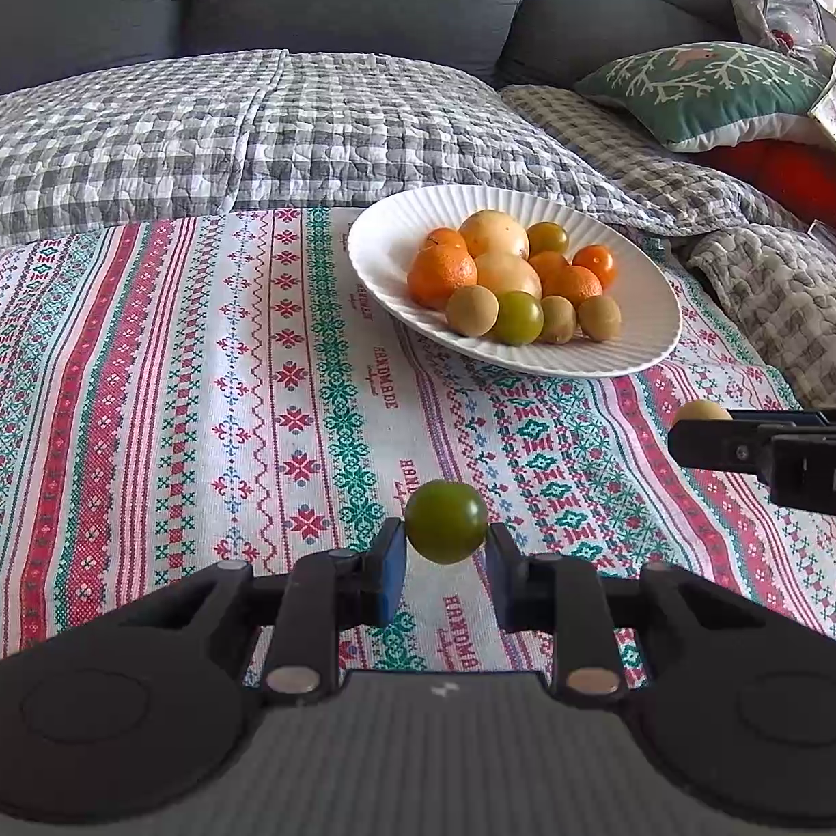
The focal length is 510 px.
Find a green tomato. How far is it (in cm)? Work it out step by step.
Location: (446, 513)
Edges: (446, 481), (446, 563)
Size in pixels = 563 - 481 = 82 px
True size ≈ 2.5 cm
Depth = focal length * true size / size in pixels = 510 * 2.5 / 82 = 15.5 cm
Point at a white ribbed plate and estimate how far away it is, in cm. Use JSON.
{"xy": [385, 236], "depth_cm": 31.0}
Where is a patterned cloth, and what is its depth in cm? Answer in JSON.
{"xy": [138, 406], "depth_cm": 21.9}
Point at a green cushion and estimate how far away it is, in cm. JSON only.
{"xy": [700, 97], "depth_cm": 45.1}
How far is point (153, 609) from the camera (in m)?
0.074
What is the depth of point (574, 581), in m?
0.092
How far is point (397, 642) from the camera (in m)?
0.179
